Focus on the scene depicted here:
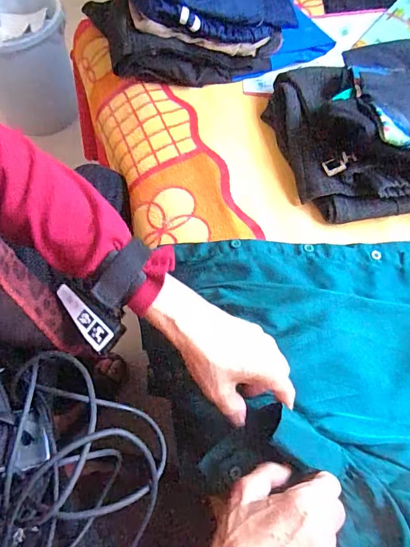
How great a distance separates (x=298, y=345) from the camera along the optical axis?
43.3 centimetres

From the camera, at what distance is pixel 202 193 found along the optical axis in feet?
1.71

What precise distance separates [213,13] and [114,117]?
21.0 centimetres

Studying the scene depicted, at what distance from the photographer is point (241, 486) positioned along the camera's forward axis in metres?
0.35

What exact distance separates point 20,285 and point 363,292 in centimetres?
35.7

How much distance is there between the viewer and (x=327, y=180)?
49.8 cm

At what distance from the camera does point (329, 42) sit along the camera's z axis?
25.53 inches

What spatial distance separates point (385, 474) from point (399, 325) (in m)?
0.15

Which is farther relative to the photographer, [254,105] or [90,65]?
[90,65]

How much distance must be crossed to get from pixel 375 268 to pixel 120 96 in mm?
452

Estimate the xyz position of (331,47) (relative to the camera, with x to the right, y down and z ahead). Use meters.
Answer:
(0.212, -0.382, 0.648)

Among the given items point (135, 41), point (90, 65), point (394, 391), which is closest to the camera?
point (394, 391)

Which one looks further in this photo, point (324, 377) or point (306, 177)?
point (306, 177)

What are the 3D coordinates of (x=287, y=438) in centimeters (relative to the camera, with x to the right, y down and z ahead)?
(7.3, 14.4, 36.7)

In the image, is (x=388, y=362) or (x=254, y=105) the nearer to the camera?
(x=388, y=362)

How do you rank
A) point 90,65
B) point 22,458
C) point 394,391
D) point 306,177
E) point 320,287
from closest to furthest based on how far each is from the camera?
point 22,458 → point 394,391 → point 320,287 → point 306,177 → point 90,65

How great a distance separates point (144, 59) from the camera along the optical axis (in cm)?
58.3

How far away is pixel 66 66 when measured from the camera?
98.4cm

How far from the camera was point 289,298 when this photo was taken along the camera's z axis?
45.1 cm

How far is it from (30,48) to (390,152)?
0.88 m

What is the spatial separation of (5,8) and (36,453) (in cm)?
116.0

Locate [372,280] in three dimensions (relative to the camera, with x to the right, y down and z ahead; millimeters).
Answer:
(192, 6, 466)

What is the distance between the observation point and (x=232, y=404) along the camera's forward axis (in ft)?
1.19
